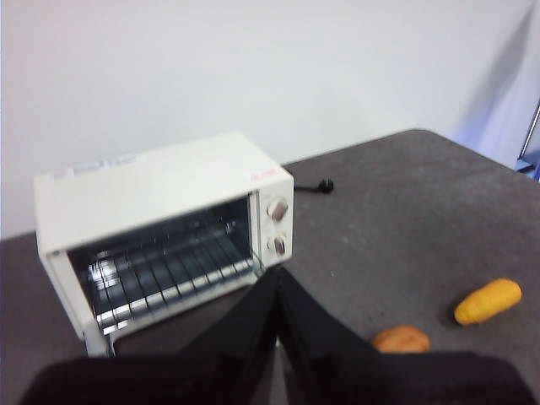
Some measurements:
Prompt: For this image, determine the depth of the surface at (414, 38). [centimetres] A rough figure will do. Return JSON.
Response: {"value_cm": 106}

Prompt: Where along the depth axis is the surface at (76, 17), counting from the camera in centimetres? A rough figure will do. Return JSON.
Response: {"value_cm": 66}

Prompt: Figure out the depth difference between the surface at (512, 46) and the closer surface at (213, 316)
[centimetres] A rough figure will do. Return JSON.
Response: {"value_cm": 66}

